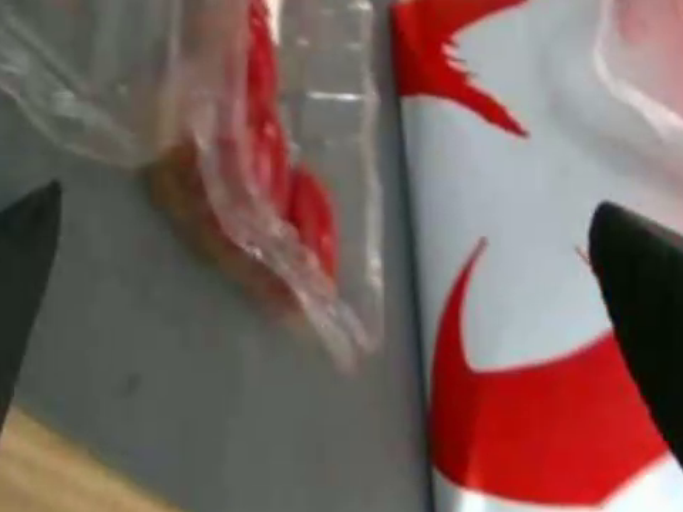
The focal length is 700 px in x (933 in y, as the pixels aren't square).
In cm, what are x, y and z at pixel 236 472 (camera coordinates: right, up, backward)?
(-2.6, -4.0, -17.0)

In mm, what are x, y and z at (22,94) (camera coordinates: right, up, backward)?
(-57, 22, -117)

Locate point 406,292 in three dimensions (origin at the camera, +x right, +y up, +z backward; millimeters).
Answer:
(33, -14, -372)

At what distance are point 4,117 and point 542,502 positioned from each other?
0.263m

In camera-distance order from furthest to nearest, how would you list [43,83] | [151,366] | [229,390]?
[229,390], [151,366], [43,83]

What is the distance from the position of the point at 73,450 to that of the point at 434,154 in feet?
1.027

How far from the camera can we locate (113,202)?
139 mm

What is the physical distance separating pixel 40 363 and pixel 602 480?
25.5 centimetres

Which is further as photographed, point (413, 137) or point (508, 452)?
point (413, 137)

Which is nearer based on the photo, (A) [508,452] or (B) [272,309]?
(B) [272,309]

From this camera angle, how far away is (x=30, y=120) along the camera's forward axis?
0.388ft

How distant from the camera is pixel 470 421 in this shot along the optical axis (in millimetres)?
329

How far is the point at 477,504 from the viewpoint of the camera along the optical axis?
320 mm

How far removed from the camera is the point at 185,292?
16.1 centimetres

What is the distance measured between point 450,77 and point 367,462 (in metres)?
0.214

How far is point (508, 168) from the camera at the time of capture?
14.62 inches

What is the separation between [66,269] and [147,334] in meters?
0.026

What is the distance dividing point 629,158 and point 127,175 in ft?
0.845

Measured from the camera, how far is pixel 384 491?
10.92 inches

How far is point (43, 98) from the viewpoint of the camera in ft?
0.401

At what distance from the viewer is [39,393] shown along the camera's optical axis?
0.112 m

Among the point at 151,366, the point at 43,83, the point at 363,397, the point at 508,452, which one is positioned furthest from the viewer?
the point at 508,452

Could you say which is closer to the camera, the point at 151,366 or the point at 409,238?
the point at 151,366
